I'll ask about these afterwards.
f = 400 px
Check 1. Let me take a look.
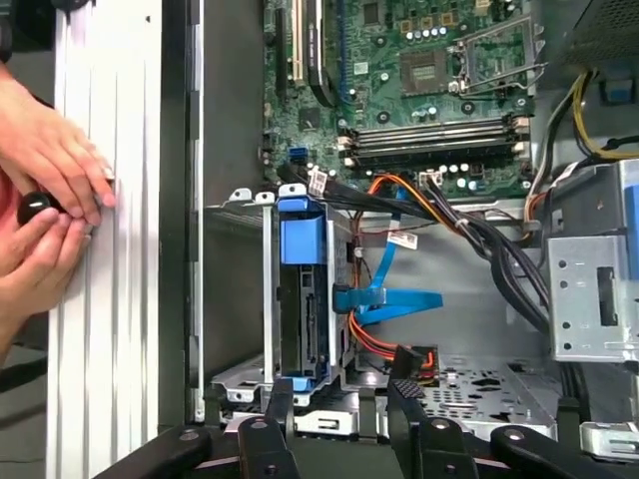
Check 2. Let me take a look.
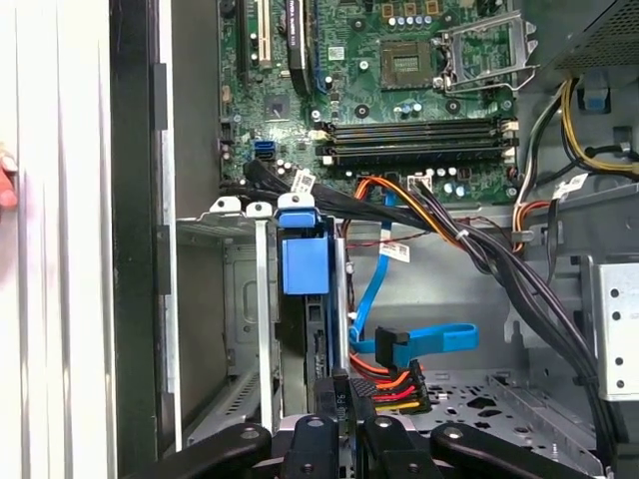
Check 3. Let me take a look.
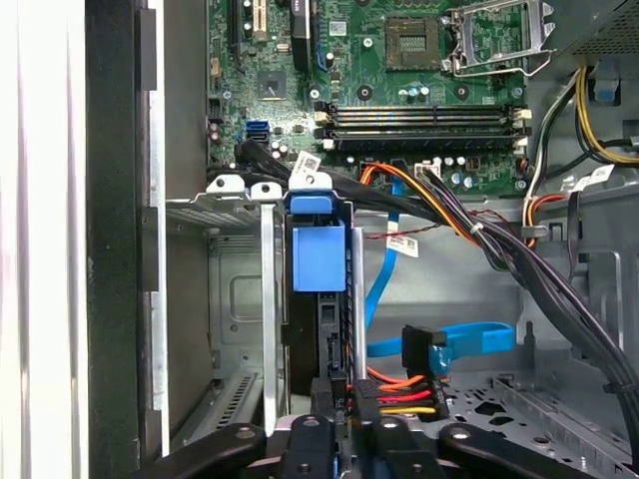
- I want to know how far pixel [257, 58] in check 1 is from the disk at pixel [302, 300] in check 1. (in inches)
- 10.7 inches or so.
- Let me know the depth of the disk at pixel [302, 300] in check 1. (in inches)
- It's roughly 9.4 inches from the lens.
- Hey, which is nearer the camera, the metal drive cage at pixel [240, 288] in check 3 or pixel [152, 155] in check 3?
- Pixel [152, 155] in check 3, I think.
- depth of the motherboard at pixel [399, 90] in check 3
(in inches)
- 12.1 inches, roughly.
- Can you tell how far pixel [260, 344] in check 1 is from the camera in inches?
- 14.8 inches, roughly.
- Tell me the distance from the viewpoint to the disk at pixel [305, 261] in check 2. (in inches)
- 7.4 inches.
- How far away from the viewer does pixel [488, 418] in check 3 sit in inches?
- Pixel [488, 418] in check 3 sits about 10.0 inches away.
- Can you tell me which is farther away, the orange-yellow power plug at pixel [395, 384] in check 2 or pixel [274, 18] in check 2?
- The more distant is pixel [274, 18] in check 2.
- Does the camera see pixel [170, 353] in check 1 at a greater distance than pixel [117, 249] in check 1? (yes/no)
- no
